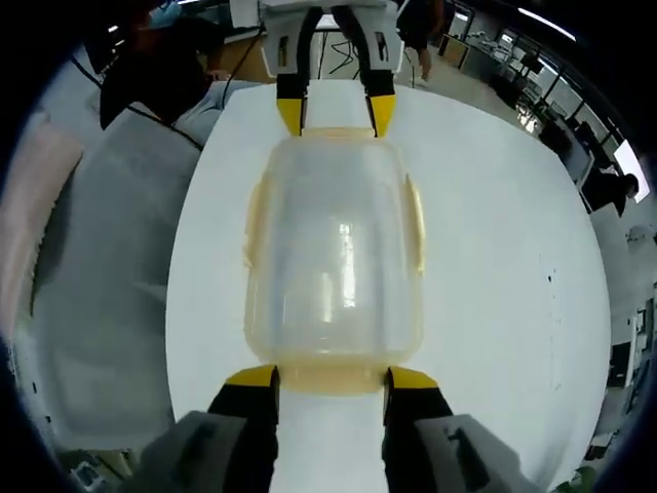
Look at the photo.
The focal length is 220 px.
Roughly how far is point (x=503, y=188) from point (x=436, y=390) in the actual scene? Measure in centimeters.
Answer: 39.5 centimeters
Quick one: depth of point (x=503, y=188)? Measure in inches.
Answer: 11.2 inches
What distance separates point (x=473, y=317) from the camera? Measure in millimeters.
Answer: 209 millimeters
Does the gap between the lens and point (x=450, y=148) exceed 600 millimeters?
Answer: Nope
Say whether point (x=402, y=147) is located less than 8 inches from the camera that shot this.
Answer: Nope
